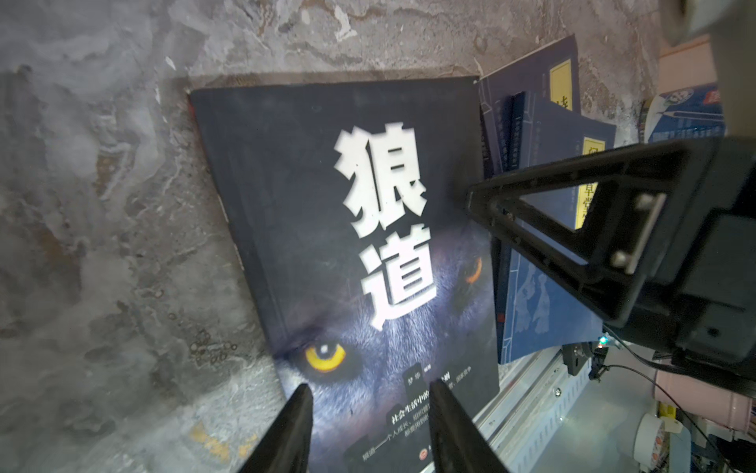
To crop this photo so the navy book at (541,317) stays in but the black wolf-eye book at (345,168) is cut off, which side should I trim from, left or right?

Left

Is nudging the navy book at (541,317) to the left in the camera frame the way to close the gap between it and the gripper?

Yes

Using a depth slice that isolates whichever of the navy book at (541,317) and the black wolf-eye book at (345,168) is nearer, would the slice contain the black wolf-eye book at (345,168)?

Yes

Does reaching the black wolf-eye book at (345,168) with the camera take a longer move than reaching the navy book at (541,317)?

No

